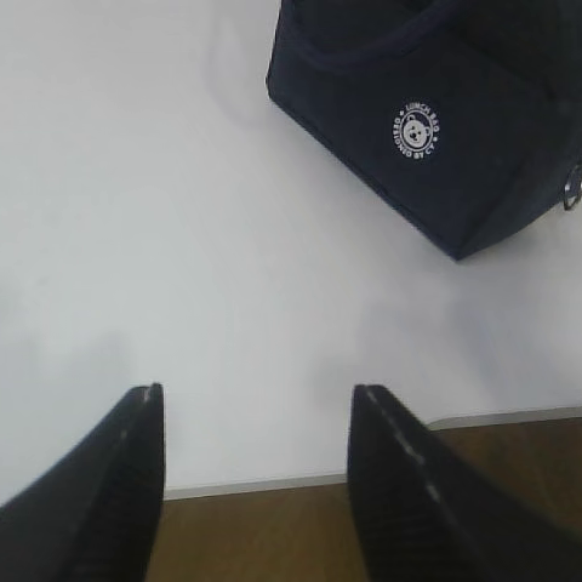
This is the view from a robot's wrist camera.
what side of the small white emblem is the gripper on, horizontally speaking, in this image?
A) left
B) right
A
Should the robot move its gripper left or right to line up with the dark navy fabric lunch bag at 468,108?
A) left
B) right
B
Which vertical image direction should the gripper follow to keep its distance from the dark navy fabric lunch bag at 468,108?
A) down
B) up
A
